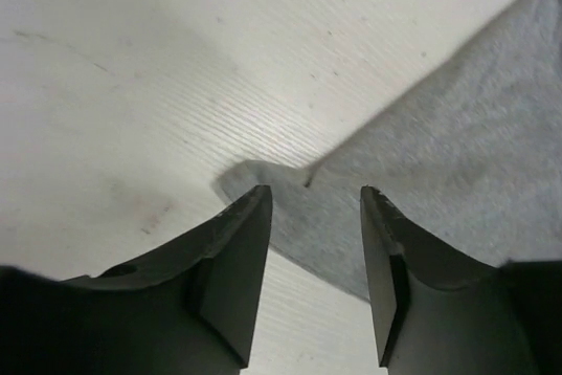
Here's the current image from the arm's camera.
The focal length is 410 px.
The grey cloth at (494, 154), left of the hand or right of it?

Right

The grey cloth: how far in front of the fingers, along the direction the hand points? No need to be exact.

Around 120mm

